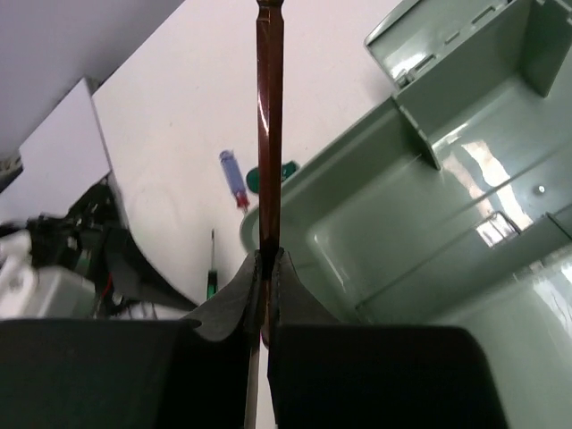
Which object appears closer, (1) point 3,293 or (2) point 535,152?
(1) point 3,293

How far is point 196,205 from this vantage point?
46.5 cm

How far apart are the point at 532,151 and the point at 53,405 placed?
1.160 ft

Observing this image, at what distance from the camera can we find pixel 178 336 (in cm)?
3.5

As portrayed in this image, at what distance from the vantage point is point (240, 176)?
1.418 feet

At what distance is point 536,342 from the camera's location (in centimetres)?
18.0

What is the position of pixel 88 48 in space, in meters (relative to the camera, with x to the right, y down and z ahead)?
(-0.319, -0.277, 0.560)

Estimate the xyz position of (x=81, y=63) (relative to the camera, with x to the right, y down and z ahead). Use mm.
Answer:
(-342, -262, 578)

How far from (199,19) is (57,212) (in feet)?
1.329

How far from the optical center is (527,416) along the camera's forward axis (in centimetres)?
17.6

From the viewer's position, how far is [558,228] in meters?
0.279

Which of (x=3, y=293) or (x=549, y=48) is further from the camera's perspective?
(x=549, y=48)

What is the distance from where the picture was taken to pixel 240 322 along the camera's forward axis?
77 millimetres

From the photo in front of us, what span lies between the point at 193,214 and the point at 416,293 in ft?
0.961

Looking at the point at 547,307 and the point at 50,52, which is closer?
the point at 547,307

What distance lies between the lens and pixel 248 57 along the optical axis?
442 millimetres

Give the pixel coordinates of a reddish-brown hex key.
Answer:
(269, 134)

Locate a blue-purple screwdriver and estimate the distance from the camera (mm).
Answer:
(234,179), 430 mm

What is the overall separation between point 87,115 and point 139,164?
6.37 inches
